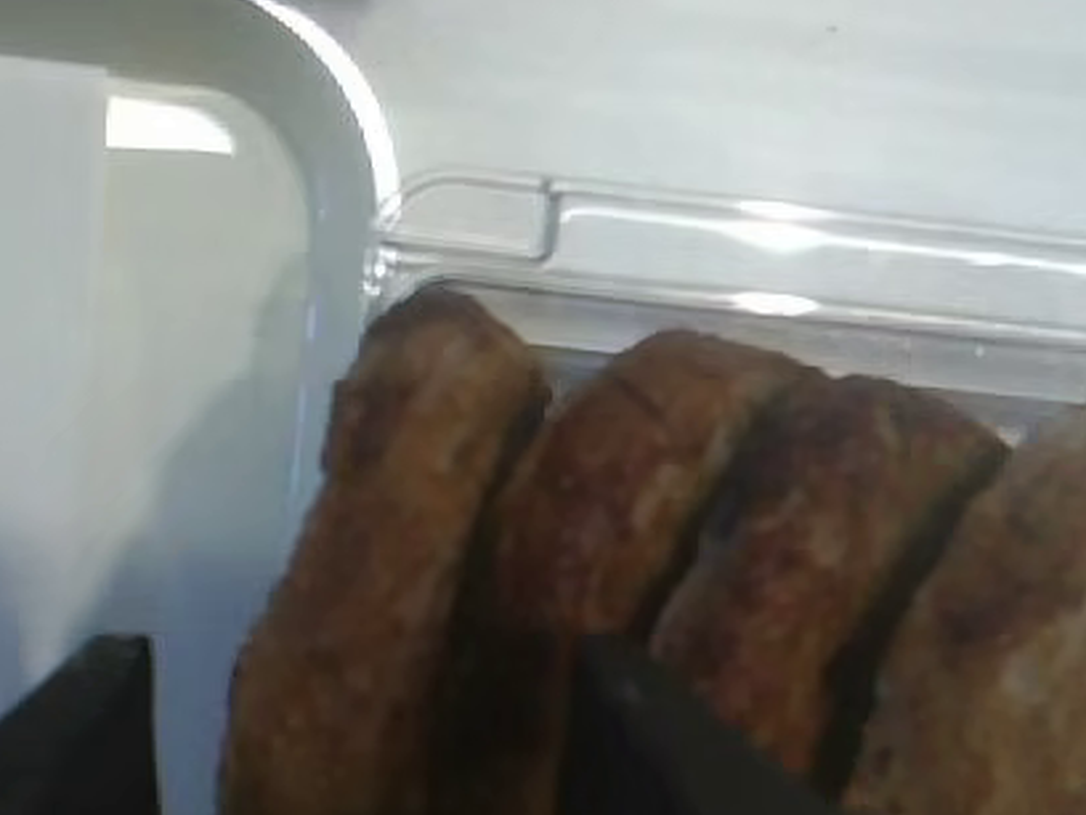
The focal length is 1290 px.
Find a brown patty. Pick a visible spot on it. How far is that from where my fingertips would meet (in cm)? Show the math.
Where the fingertips would meet: at (361, 732), depth ≈ 12.2 cm
Brown patty: at (851, 481), depth ≈ 13.5 cm
Ahead = object depth − fingertip depth = 13.5 − 12.2 = 1.3 cm
Right of the fingertips ≈ 5.1 cm
Down from the fingertips ≈ -2.4 cm
Total distance = √(ahead² + right² + down²) = √(1.3² + 5.1² + (-2.4)²) = 5.8 cm
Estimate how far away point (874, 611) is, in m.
0.136
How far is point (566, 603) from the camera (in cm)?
13.0
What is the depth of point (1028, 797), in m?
0.130
